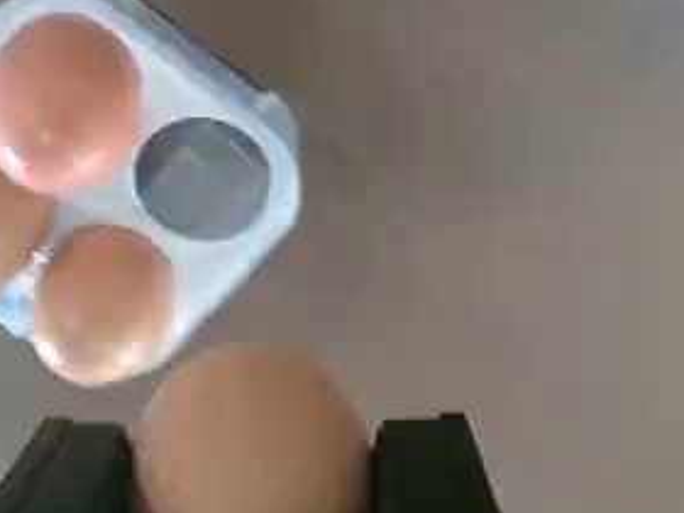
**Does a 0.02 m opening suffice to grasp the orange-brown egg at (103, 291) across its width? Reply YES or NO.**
NO

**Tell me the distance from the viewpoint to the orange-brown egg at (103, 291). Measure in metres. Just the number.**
0.273

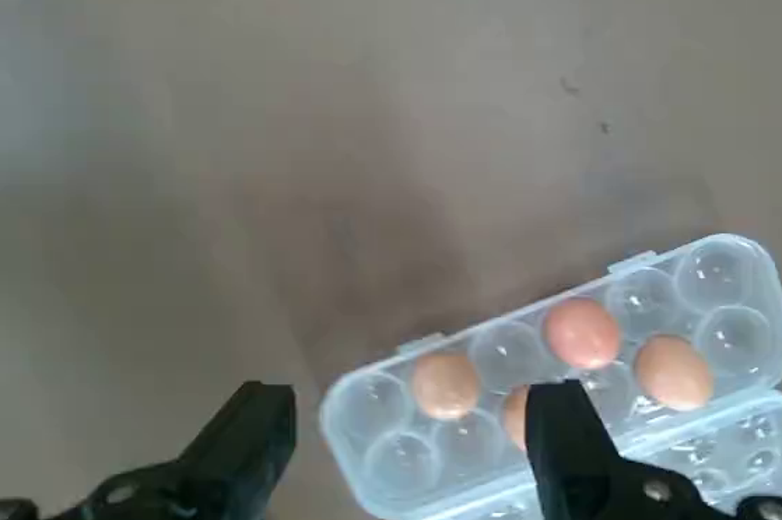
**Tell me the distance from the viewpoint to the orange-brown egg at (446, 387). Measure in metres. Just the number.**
0.330

